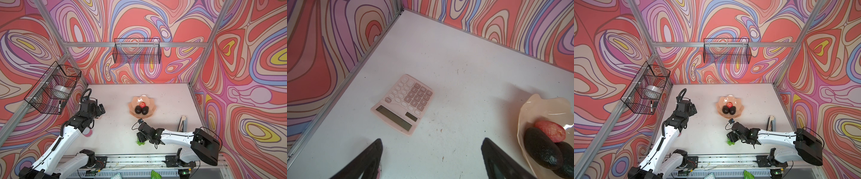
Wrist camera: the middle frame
Between the red apple at pixel <549, 130> and the point at <550, 17>, the one that lies farther from the camera is the point at <550, 17>.
Judging by eye, the point at <451, 30> is 45.0 cm from the camera.
A string stretched from the red apple at pixel <549, 130> to the pink calculator at pixel <402, 103> would measure 41.3 cm.
The z-distance from the camera to the pink calculator at pixel <402, 103> is 27.8 cm.
The distance from the camera to the point at <509, 63> exceeds that to the point at <340, 108> by 13.9 cm.
The depth of the point at <324, 155> is 23.7 cm.
In camera coordinates, the point at <358, 57> has a depth of 38.4 cm.
From the lens, the point at <541, 32> is about 40.0 cm away.
